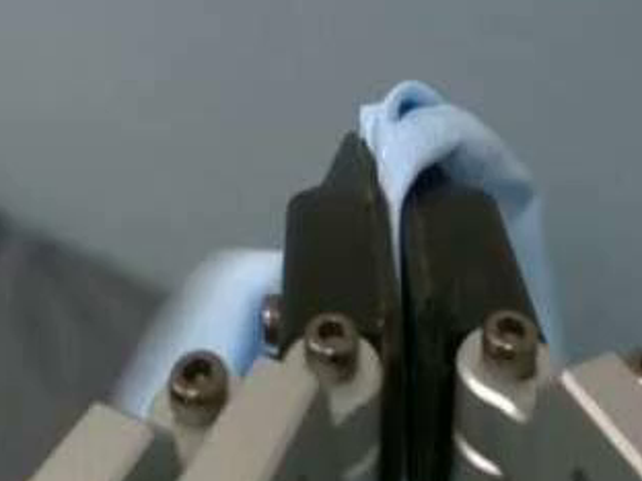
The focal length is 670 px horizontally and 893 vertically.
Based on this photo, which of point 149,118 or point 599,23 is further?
point 149,118

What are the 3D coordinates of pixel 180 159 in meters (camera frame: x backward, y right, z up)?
(-0.483, -0.102, 0.045)

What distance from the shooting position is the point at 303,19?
0.396 metres

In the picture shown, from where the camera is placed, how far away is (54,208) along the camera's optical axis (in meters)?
0.568

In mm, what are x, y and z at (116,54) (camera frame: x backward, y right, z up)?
(-468, -146, 99)

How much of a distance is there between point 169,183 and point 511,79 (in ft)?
0.847

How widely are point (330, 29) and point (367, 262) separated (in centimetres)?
29.5

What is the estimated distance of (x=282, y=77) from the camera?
417 millimetres

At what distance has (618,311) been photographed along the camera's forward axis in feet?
1.283

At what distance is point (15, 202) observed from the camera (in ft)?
1.931

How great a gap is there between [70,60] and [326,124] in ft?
0.679

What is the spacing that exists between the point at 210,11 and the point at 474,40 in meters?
0.168

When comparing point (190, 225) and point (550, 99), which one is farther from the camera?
point (190, 225)

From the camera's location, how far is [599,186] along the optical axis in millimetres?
364

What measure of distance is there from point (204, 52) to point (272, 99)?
0.053 meters

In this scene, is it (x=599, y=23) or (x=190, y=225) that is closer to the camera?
(x=599, y=23)

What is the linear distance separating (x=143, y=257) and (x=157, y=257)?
1.6 cm

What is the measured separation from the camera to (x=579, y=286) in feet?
1.295

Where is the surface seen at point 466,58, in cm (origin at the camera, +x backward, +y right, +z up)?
(-36.4, 8.0, 7.5)

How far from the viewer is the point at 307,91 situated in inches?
16.31

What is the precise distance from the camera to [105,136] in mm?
505
